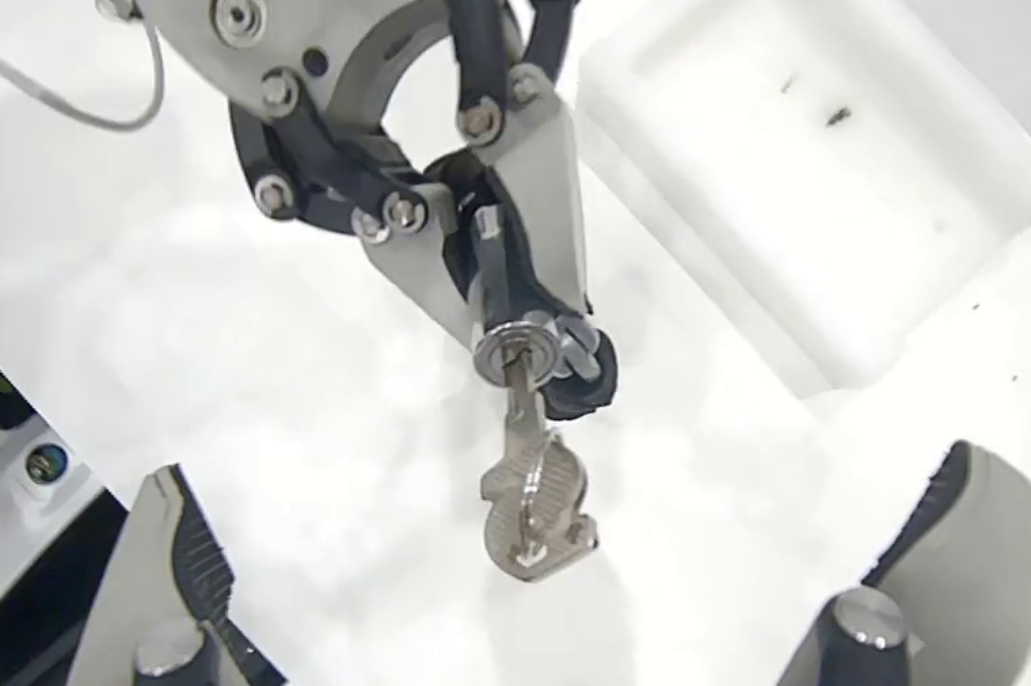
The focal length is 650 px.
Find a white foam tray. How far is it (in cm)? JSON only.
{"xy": [851, 189], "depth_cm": 40.1}
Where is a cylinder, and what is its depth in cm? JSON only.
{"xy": [514, 349], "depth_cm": 15.2}
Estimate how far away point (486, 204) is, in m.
0.171
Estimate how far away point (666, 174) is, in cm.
39.8
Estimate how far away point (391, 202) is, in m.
0.154
